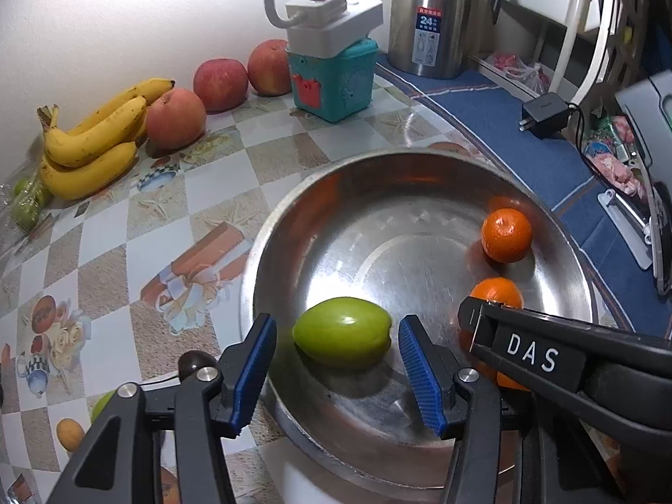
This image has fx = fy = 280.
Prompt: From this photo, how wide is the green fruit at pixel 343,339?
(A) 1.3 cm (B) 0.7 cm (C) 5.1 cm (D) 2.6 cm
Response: (C) 5.1 cm

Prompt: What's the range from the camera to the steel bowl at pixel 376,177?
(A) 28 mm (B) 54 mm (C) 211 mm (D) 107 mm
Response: (C) 211 mm

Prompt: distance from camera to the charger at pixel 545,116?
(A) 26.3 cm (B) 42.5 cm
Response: (A) 26.3 cm

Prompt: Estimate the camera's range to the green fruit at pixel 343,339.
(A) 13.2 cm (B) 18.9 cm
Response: (A) 13.2 cm

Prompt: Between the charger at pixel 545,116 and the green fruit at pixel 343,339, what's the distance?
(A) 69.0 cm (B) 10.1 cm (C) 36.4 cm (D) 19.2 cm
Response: (C) 36.4 cm

